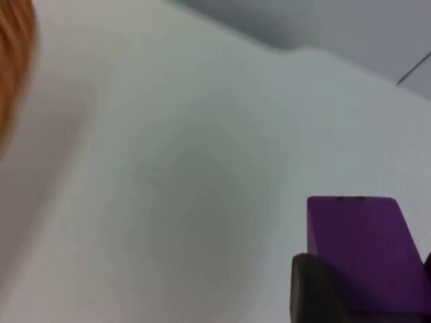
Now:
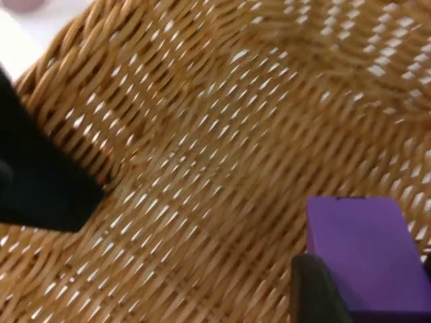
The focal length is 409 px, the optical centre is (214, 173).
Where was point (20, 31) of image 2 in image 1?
out of view
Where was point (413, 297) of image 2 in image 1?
moved
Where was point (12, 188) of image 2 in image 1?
out of view
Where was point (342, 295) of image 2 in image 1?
on the gripper
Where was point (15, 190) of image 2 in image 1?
out of view
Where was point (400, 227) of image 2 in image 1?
moved
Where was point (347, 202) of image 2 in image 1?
moved
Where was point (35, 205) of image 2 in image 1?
out of view
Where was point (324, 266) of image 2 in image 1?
on the gripper
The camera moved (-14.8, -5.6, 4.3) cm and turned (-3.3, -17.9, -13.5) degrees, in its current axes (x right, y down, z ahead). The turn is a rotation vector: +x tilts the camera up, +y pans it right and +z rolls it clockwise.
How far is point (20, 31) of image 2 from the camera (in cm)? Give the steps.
In image 1: out of view, so can't triangulate
Depth ≈ 38.4 cm
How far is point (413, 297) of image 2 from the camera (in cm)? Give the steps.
In image 1: it moved, so can't triangulate
Depth ≈ 10.4 cm
